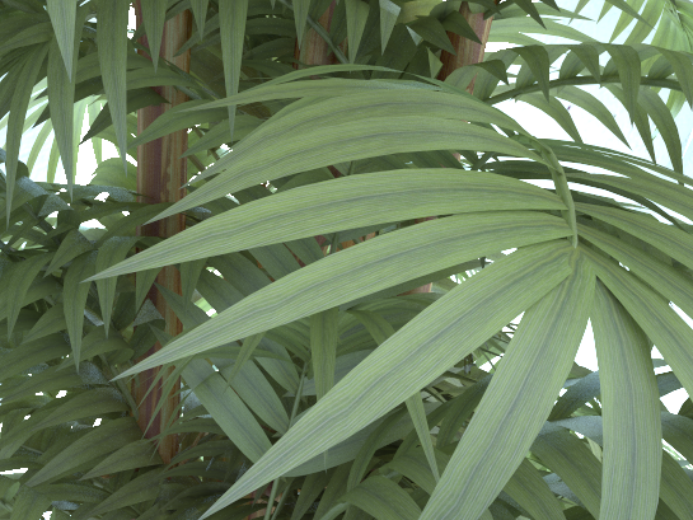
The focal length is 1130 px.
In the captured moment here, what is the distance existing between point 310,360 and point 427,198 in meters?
0.29

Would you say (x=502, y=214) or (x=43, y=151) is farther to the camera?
(x=43, y=151)

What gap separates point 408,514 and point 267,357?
12 cm

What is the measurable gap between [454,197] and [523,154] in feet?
0.13

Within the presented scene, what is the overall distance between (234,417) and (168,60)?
0.20m

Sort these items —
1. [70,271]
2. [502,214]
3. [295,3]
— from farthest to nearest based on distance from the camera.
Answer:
[70,271] > [295,3] > [502,214]

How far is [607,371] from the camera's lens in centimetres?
21

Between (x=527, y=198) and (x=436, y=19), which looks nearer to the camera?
(x=527, y=198)

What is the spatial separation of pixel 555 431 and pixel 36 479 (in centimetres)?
28

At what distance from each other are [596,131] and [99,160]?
1246 millimetres

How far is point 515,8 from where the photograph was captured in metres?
0.63

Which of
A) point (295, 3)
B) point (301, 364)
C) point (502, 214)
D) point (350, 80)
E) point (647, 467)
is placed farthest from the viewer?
point (301, 364)

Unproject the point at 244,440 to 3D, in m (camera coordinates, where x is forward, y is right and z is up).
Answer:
(0.53, -0.05, -0.08)

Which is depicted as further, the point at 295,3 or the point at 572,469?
the point at 295,3

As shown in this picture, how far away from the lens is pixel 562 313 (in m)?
0.21

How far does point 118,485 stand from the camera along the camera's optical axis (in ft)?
2.04

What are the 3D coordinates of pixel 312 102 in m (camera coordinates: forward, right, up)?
(0.32, -0.01, 0.04)

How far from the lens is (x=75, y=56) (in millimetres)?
432

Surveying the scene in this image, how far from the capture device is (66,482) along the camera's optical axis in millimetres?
609

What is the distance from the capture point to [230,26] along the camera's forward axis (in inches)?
18.5

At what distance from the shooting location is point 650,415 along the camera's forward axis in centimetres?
20

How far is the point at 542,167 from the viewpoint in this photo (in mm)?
462

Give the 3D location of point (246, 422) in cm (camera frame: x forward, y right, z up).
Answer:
(53, -5, -8)
